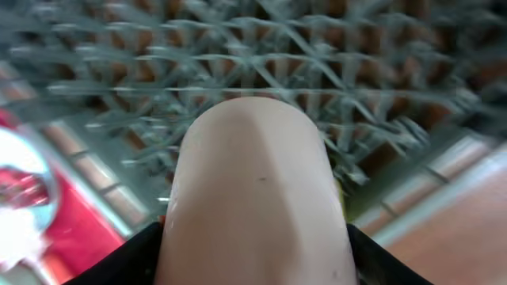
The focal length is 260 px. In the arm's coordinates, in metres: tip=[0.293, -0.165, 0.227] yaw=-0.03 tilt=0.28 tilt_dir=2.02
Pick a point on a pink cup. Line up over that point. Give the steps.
Pink cup: pixel (257, 186)
Going straight down, the gripper lands at: (275, 138)
Gap right in the picture ≈ 0.004 m
Gap up in the picture ≈ 0.024 m, after correcting for the viewing angle (in raw pixels, the point is below the landing spot)
Picture right, in the arm's axes = (cos(yaw), sin(yaw)) = (cos(-0.03), sin(-0.03)) = (1.000, -0.030)
Picture up, in the arm's axes = (-sin(yaw), cos(yaw)) = (0.030, 1.000)
Move = gap right × picture right + gap up × picture up = 0.004 × (1.000, -0.030) + 0.024 × (0.030, 1.000) = (0.005, 0.024) m
New position = tip + move = (0.293, -0.165) + (0.005, 0.024) = (0.298, -0.141) m
Length of the move = √(0.005² + 0.024²) = 0.025 m
Lined up already (within 0.02 m)? 0.025 ≥ 0.02, so no
